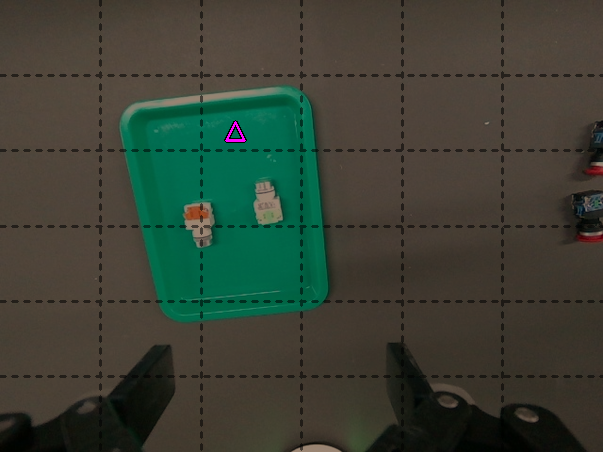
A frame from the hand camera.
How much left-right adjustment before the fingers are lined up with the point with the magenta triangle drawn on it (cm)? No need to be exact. left 9
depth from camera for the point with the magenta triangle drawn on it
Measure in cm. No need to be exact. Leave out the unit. 53
